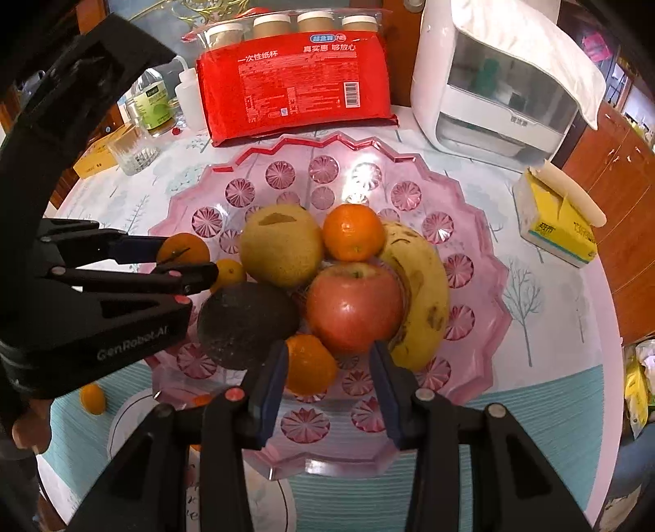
In this photo, which way must the pink fruit bowl at (333, 433) travel vertically to reach the red apple: up or down?
up

To head to the yellow tissue pack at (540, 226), should the pink fruit bowl at (333, 433) move down or up in the image?
up

For a robot that picked up the pink fruit bowl at (333, 433), which way would it carry it to reach the yellow tissue pack, left or right in the frame?
right

Getting the yellow tissue pack to the red apple means moving it which way on screen, right or left?
left

